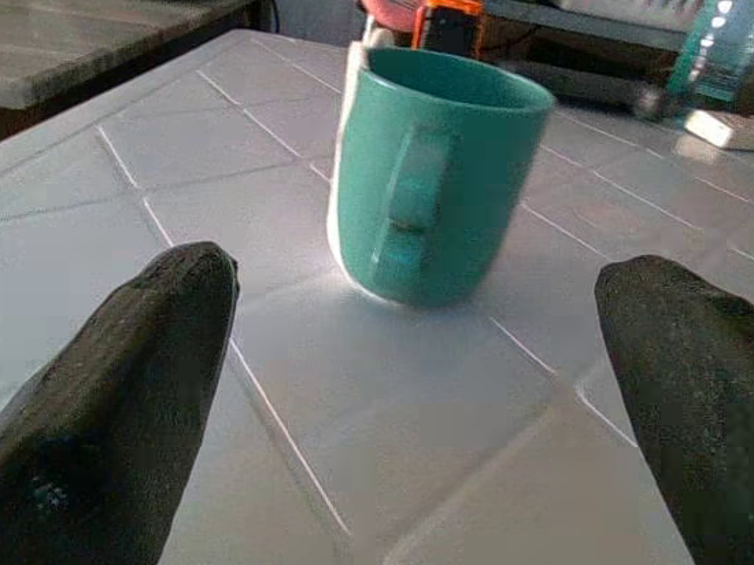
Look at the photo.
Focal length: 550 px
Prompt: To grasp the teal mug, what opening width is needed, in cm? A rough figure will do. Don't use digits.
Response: seven centimetres

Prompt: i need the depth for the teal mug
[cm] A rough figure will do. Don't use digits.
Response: nineteen centimetres

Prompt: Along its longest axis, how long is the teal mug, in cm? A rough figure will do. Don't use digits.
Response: eleven centimetres

